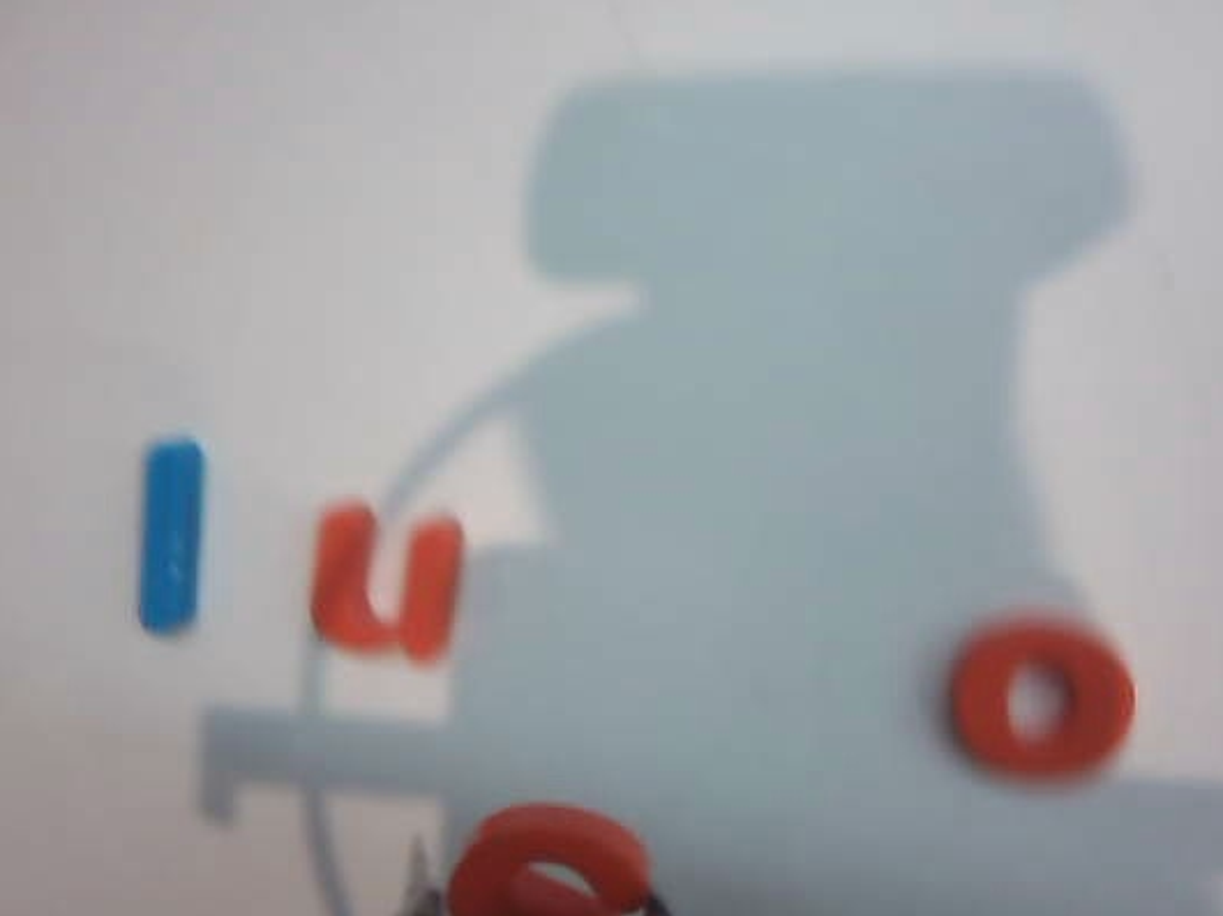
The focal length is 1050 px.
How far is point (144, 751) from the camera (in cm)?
17.4
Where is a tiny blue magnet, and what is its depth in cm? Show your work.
Position in the image: (171, 464)
Endpoints: (167, 631), (175, 440)
Size in the image = √((175 - 167)² + (631 - 440)²) = 191 px
Physical size ≈ 3.0 cm
Distance from the camera = focal length × physical size / size in the image = 1050 × 3.0 / 191 = 16.5 cm
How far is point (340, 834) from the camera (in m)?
0.170
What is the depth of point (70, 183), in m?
0.169
